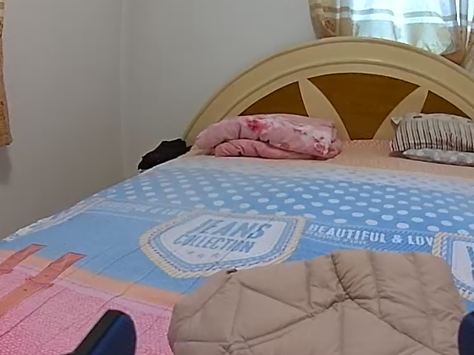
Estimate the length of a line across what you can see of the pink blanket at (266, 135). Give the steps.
Physical size: about 56.2 cm
Edge pixels: (199, 134), (337, 137)
Apparent size = sqrt((337 - 199)^2 + (137 - 134)^2) = 138 px
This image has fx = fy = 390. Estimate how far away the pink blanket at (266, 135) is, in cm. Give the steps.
Depth = focal length * physical size / apparent size = 390 * 56.2 / 138 = 158.8 cm
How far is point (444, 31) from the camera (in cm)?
172.3
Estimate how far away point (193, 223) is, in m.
0.833
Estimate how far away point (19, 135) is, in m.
1.400
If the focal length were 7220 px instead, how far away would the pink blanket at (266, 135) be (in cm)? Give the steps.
Depth = focal length * physical size / apparent size = 7220 * 56.2 / 138 = 2940.3 cm
